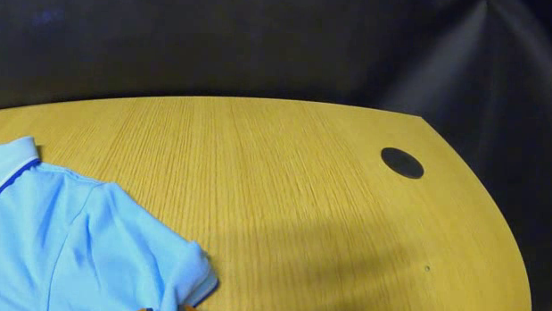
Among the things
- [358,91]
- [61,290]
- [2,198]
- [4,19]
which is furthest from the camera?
[358,91]

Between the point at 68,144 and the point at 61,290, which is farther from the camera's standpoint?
the point at 68,144

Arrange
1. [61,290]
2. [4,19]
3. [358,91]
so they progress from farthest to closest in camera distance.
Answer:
[358,91], [4,19], [61,290]

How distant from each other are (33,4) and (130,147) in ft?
0.850

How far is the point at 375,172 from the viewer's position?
27.7 centimetres

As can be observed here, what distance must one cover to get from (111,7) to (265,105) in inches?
9.19

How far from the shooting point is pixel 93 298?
0.119 meters

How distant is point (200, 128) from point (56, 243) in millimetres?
189

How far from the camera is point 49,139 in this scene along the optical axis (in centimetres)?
23.4

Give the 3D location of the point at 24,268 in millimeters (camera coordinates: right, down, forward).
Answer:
(-160, 84, 119)

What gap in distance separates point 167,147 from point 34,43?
253 millimetres

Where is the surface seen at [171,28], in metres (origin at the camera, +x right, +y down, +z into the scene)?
(-0.109, -0.179, 0.301)

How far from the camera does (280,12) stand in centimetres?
32.7

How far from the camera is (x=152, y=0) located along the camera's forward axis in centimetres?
27.1

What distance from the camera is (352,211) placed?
22.4 cm

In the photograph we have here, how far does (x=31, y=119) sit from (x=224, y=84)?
0.263m

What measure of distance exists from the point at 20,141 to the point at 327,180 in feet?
1.007

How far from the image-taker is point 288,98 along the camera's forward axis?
1.346 ft

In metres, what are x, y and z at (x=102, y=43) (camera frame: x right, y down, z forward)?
(-0.195, -0.168, 0.283)

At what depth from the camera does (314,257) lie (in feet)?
0.589

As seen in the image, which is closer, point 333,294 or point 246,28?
point 333,294

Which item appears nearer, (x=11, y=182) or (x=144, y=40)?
(x=11, y=182)

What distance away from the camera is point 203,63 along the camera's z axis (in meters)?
0.342
